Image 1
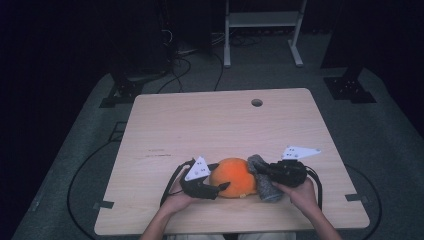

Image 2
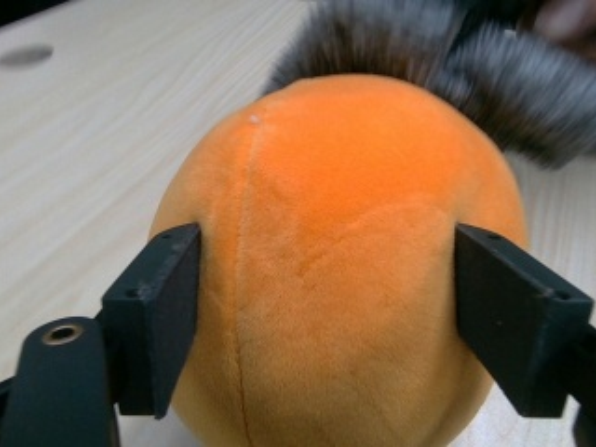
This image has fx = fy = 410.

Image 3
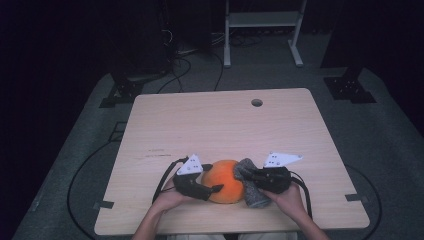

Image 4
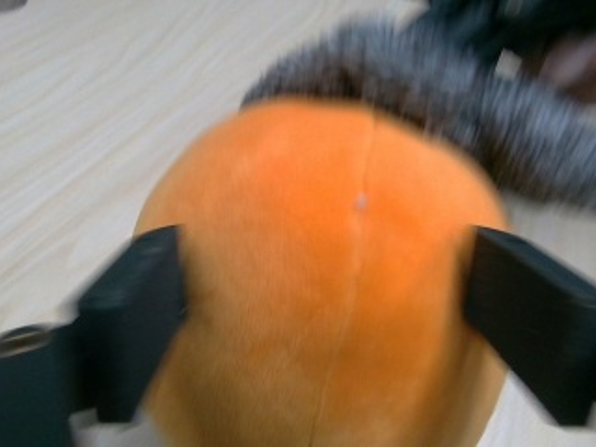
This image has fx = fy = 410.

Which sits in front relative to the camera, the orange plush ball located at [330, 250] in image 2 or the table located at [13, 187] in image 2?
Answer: the orange plush ball
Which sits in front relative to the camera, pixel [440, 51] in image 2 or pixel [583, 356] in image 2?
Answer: pixel [583, 356] in image 2
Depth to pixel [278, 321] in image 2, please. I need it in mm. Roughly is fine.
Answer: about 83 millimeters
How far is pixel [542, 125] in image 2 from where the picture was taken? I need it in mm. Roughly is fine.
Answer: about 148 millimeters
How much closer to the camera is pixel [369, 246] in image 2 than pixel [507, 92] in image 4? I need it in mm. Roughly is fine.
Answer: 56 millimeters
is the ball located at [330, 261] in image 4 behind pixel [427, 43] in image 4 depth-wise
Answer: nope
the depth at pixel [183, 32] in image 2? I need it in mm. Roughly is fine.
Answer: about 414 millimeters
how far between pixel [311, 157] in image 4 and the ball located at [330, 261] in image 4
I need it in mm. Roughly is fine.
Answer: about 25 millimeters
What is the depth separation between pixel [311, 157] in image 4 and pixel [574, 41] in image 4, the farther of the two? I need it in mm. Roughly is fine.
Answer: about 49 millimeters
